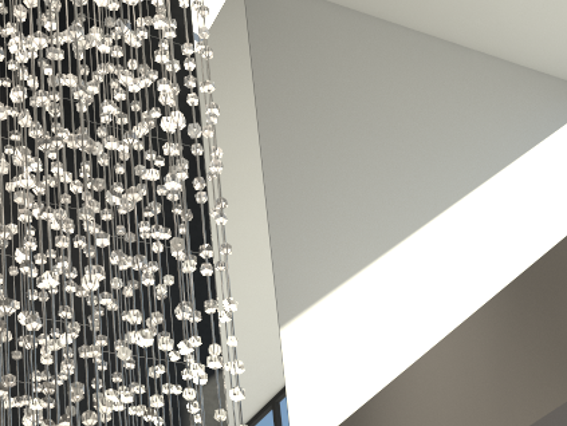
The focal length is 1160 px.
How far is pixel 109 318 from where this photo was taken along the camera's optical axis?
4976 millimetres

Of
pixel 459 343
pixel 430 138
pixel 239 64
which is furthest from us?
pixel 430 138

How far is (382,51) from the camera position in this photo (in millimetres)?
6673

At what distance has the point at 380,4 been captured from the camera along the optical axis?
6.72 meters

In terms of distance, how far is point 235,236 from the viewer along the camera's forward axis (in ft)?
18.1

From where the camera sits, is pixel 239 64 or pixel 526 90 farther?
pixel 526 90

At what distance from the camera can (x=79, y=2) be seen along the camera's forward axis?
11.8ft

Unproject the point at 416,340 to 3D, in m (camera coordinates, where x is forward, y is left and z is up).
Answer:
(5.71, -0.64, -0.59)

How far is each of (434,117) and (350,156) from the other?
27.3 inches

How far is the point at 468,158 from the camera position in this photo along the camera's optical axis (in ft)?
21.5

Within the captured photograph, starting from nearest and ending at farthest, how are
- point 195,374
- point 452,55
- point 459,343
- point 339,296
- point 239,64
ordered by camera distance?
point 195,374 → point 459,343 → point 339,296 → point 239,64 → point 452,55

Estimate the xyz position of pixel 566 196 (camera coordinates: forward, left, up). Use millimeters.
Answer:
(6808, -1591, 93)

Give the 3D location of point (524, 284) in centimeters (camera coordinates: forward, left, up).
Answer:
(380, -77, -22)

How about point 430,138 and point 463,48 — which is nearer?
point 430,138

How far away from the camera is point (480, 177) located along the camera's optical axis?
6.54m

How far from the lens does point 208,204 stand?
18.2 ft

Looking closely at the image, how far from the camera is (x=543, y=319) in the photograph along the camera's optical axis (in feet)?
12.0

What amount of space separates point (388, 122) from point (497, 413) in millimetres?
2853

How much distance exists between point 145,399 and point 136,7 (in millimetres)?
2012

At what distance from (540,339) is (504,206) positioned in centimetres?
291

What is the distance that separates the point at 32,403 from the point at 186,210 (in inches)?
46.7

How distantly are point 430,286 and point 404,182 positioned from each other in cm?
58

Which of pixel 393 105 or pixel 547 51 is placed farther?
pixel 547 51
